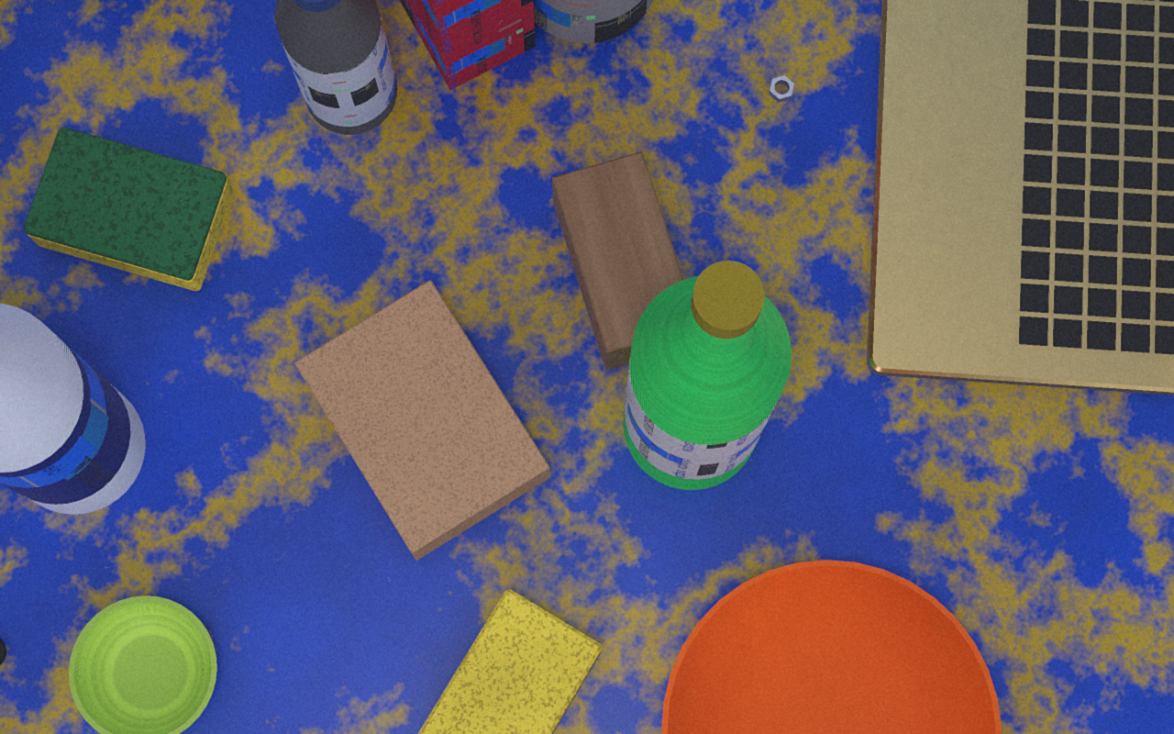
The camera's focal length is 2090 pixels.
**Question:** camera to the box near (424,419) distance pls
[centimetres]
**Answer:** 113.6

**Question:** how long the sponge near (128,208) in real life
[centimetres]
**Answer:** 10.3

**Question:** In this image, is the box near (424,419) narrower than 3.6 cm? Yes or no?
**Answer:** No

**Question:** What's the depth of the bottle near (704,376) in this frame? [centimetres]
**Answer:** 94.8

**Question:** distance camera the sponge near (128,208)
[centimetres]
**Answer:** 116.5

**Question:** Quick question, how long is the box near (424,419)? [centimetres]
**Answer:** 12.7

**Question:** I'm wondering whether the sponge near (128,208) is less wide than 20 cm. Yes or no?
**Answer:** Yes

